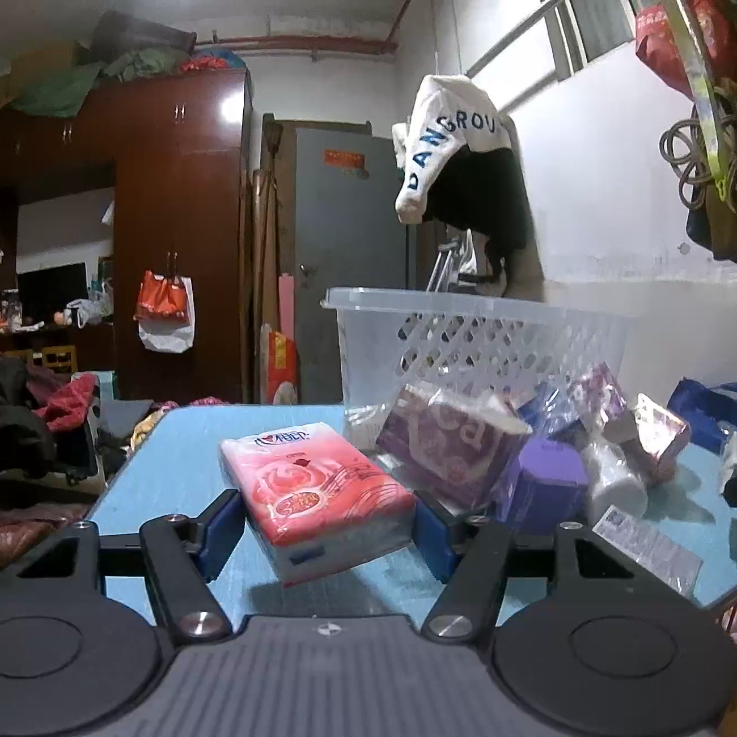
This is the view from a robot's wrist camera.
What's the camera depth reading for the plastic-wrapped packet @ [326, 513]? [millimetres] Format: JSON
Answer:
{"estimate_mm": 126}
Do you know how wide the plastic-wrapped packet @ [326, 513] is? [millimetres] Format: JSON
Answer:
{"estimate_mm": 47}
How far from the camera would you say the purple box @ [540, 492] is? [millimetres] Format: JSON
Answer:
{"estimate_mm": 192}
